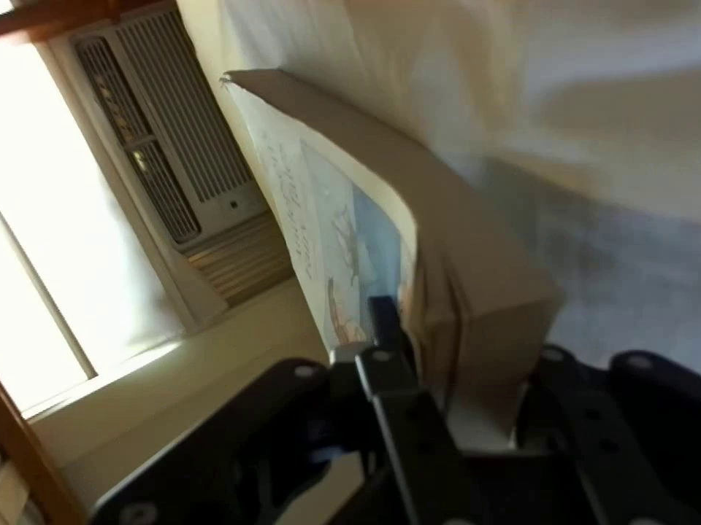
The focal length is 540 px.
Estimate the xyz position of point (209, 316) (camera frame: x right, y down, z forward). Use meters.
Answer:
(-0.297, 0.113, 1.121)

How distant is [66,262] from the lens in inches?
40.36

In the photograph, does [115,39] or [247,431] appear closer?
[247,431]

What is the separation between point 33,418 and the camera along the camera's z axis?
100.9cm

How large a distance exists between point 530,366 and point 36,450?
1085mm

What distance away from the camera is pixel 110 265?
1.049 m

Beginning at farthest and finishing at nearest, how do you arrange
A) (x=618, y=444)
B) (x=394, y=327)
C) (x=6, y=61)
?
1. (x=6, y=61)
2. (x=394, y=327)
3. (x=618, y=444)

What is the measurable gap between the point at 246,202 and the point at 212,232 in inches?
3.75

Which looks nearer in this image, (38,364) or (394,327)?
(394,327)

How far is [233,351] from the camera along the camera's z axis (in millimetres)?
1136

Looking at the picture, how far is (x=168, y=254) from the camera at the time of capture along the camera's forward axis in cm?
108.1

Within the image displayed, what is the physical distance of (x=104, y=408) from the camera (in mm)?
1051

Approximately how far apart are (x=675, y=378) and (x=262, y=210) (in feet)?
3.464

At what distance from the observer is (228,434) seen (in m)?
0.098

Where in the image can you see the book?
(447, 240)

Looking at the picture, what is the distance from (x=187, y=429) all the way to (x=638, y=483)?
1.148 metres

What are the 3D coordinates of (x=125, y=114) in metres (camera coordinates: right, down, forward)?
(-0.444, -0.292, 1.043)

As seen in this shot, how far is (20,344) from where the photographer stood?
101.3cm
